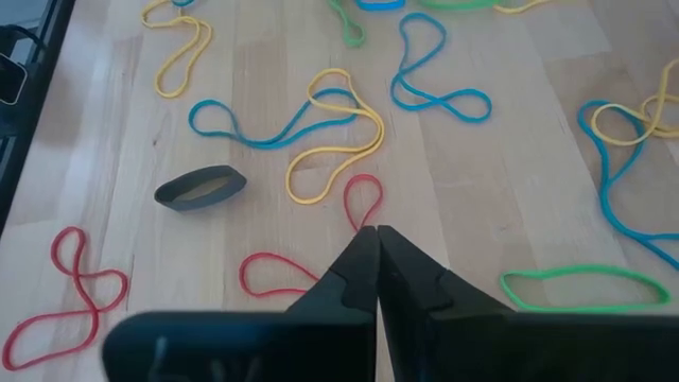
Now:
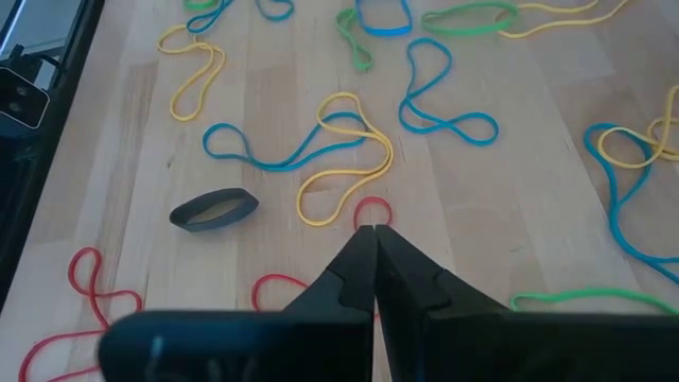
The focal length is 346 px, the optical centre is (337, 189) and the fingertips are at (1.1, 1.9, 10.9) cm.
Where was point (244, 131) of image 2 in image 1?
[232, 107]
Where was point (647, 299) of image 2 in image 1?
[634, 276]
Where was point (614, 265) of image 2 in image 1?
[603, 242]
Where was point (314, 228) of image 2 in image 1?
[304, 205]
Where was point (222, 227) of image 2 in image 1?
[209, 206]
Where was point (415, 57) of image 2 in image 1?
[408, 33]
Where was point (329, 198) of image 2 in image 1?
[319, 176]
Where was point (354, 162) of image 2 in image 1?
[345, 140]
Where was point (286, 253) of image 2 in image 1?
[275, 231]
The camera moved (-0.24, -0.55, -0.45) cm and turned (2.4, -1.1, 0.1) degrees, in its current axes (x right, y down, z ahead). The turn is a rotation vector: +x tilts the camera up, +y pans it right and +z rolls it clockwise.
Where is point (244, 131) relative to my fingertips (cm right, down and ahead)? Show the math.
In image 1: (232, 107)
Lens distortion: small
With the camera's turn undone = (232, 107) rotated by (-2.4, 1.1, -0.1) degrees = (240, 123)
Shift in y = 123 − 131 = -8 px, too small to triangulate
Estimated depth ≈ 28.3 cm
Right of the camera = (x − centre x) × depth ÷ focal length = (244 − 337) × 28.3 ÷ 346 = -7.6 cm
Down from the camera = (y − centre y) × depth ÷ focal length = (131 − 189) × 28.3 ÷ 346 = -4.7 cm
From the fingertips = (right, down, depth) − fingertips = (-7.6, -4.7, 28.3) − (1.1, 1.9, 10.9) = (-8.7, -6.6, 17.4) cm
Between the fingers? no
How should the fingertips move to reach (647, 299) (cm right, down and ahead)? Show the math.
In image 1: (634, 276)
Lens distortion: small
With the camera's turn undone = (634, 276) rotated by (-2.4, 1.1, -0.1) degrees = (649, 293)
Shift in y = 293 − 299 = -6 px, too small to triangulate
Estimated depth ≈ 18.2 cm
Right of the camera ≈ 16.5 cm
Down from the camera ≈ 5.9 cm
From the fingertips = (right, down, depth) − fingertips = (16.5, 5.9, 18.2) − (1.1, 1.9, 10.9) = (15.4, 4.0, 7.3) cm
Between the fingers? no
